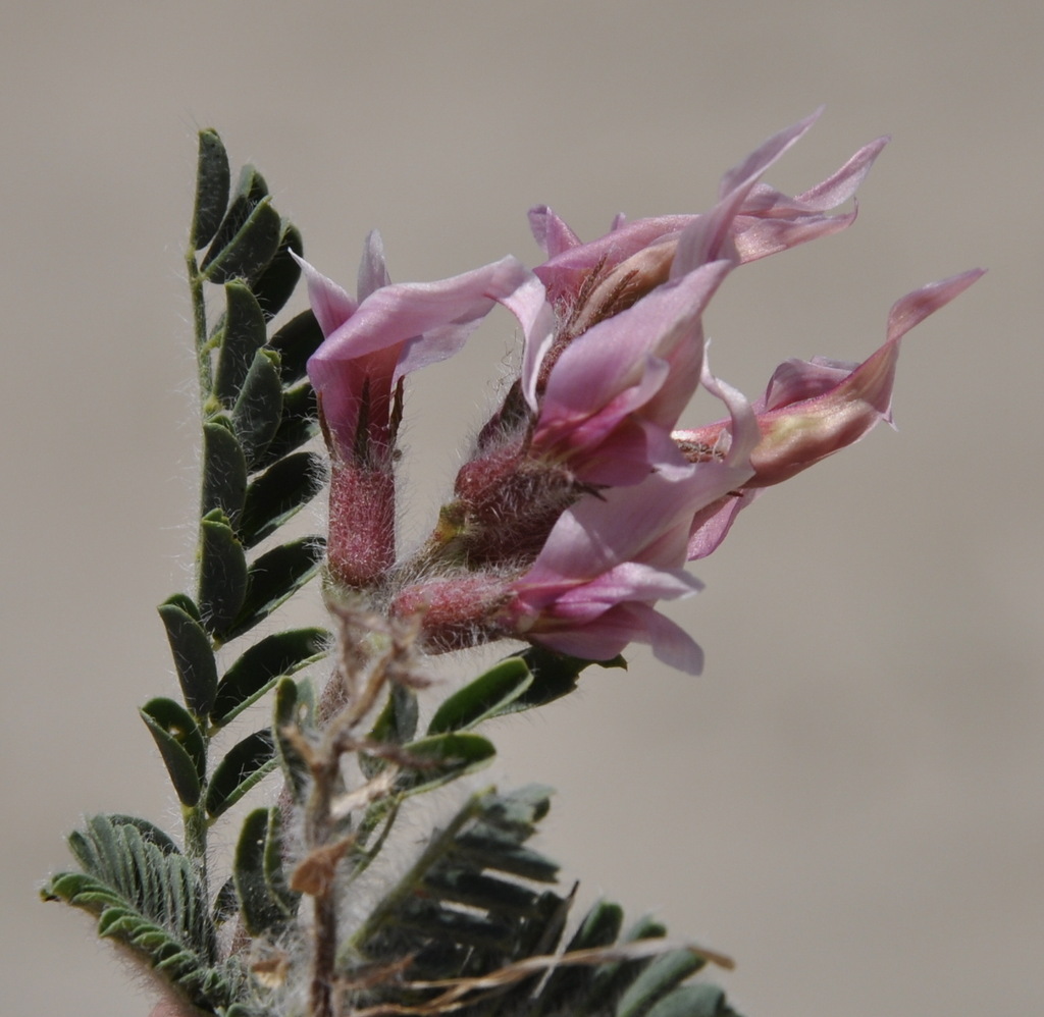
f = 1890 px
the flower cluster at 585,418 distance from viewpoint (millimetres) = 81
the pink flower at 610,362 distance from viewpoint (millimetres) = 79
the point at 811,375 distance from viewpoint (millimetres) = 90
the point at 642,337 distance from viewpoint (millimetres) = 78
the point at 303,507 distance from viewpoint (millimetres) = 99
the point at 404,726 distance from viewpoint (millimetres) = 76
